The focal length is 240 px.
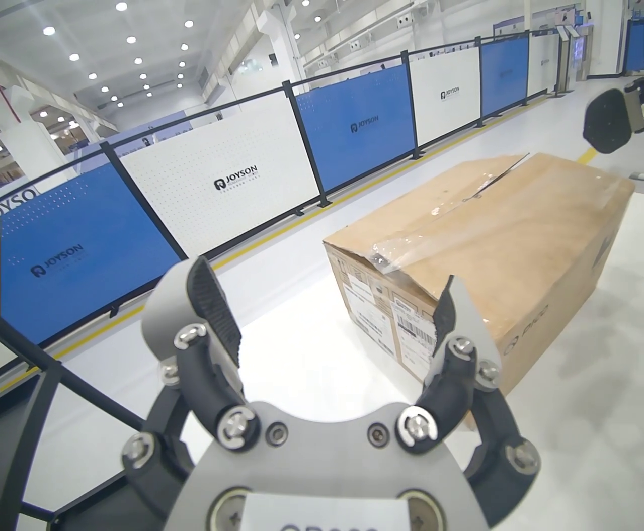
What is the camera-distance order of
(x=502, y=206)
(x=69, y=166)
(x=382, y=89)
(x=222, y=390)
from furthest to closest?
(x=382, y=89) > (x=69, y=166) > (x=502, y=206) > (x=222, y=390)

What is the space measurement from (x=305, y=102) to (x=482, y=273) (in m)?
2.64

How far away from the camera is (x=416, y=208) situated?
12.63 inches

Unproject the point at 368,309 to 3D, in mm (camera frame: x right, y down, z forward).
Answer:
(56, 59, 325)

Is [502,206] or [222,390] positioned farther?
[502,206]

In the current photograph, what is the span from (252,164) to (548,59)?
5223 mm

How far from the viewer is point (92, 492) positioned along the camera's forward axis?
0.50m

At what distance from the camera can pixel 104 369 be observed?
1.51m

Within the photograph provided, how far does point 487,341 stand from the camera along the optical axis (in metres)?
0.09

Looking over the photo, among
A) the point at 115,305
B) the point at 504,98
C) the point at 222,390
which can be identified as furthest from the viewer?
the point at 504,98

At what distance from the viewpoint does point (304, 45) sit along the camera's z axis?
4642 millimetres

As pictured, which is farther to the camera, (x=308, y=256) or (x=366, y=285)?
(x=308, y=256)

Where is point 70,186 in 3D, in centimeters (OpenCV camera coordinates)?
(-183.4, -56.5, 158.9)

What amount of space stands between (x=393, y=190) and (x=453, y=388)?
2631 millimetres

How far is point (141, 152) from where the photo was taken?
1.75 m

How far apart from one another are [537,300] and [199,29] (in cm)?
618.5

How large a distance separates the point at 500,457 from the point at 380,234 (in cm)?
25.4

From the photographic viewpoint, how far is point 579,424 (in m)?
0.22

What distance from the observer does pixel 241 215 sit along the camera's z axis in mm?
2360

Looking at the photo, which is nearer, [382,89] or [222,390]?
[222,390]

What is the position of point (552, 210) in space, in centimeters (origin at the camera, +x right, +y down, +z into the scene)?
(23.5, -5.8, 23.8)

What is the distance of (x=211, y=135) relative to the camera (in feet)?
6.47

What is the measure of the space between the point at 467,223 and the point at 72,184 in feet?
8.02
